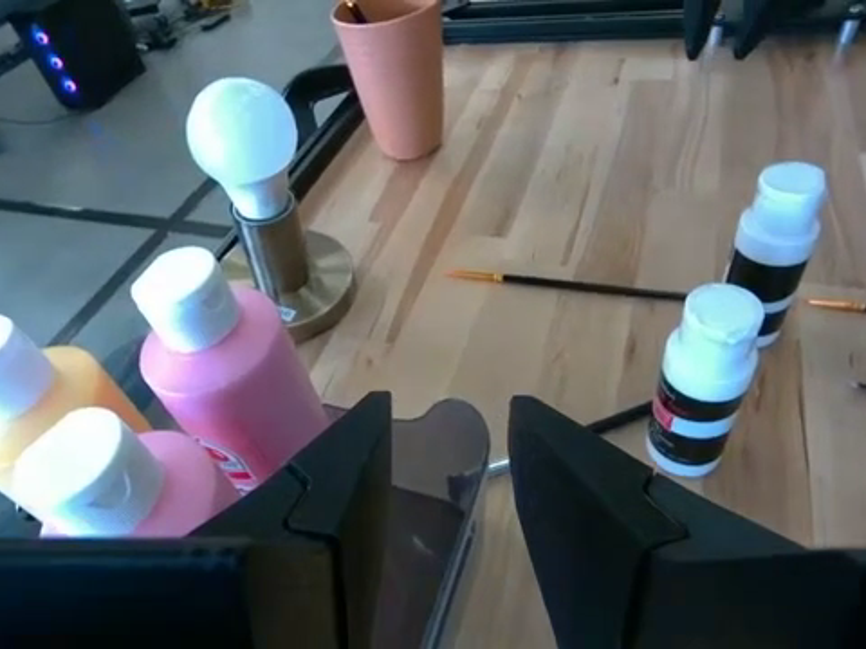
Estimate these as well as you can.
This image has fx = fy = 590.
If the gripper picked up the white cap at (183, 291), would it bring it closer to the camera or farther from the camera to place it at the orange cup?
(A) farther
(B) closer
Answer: (A)
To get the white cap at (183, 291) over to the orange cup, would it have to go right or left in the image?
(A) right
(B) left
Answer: (A)
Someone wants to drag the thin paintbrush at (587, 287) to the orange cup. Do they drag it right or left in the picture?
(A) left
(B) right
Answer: (A)
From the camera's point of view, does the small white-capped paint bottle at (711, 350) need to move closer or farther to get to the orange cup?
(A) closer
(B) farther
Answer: (B)
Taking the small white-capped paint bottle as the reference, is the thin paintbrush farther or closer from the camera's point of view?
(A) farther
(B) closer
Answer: (A)
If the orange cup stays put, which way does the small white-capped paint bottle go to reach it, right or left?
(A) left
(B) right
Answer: (A)
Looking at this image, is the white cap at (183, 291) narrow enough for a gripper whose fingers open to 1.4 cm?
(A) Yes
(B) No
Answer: (B)
